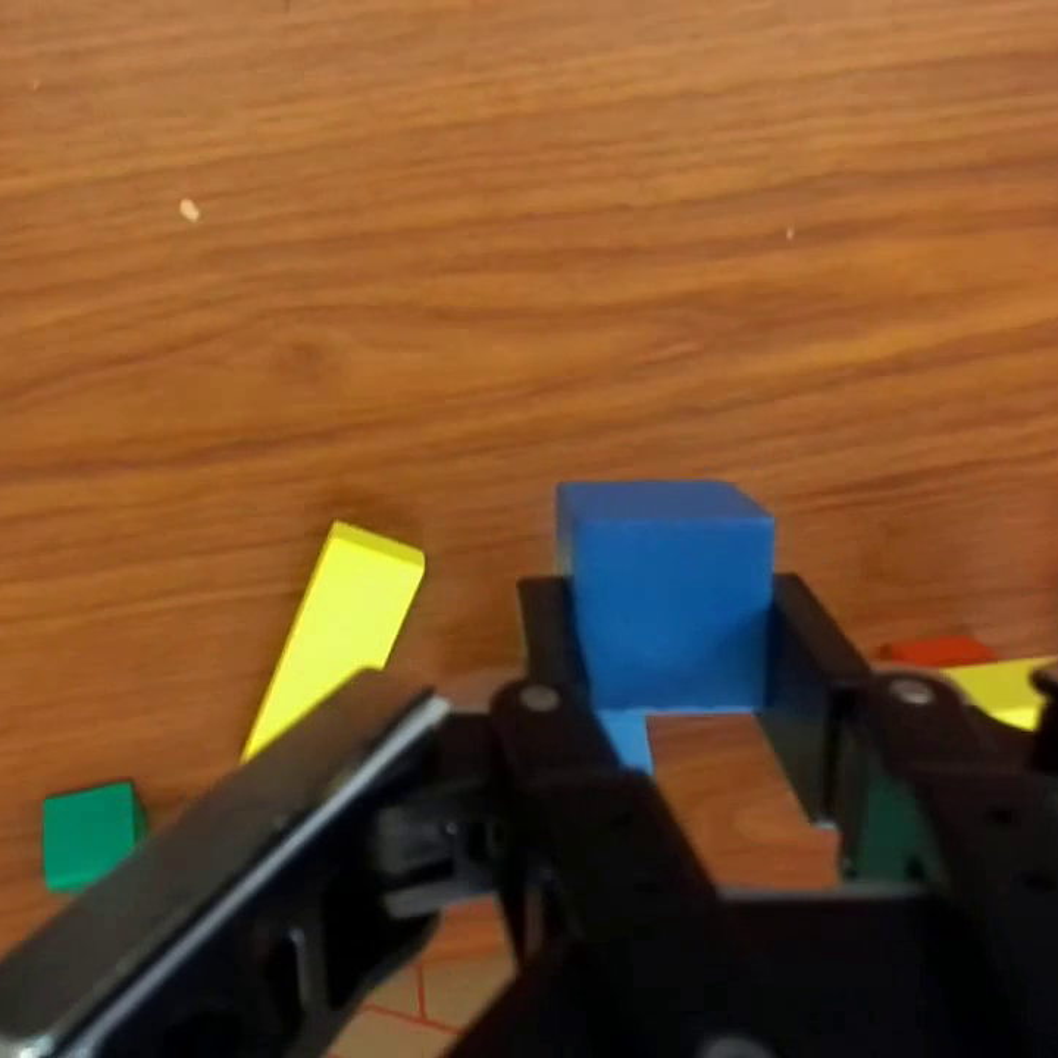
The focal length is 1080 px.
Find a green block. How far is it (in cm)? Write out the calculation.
Pixel: (90, 817)
Endpoints: (43, 848), (146, 825)
Size in the image = √((146 - 43)² + (848 - 825)²) = 106 px
Physical size ≈ 3.3 cm
Distance from the camera = focal length · physical size / size in the image = 1080 · 3.3 / 106 = 33.6 cm
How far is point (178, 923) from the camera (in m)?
0.089
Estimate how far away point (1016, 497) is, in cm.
33.5
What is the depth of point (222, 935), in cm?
8.8
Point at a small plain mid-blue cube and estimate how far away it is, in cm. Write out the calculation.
Pixel: (664, 541)
Endpoints: (572, 597), (770, 597)
Size in the image = 770 - 572 = 198 px
Physical size ≈ 3.0 cm
Distance from the camera = focal length · physical size / size in the image = 1080 · 3.0 / 198 = 16.4 cm
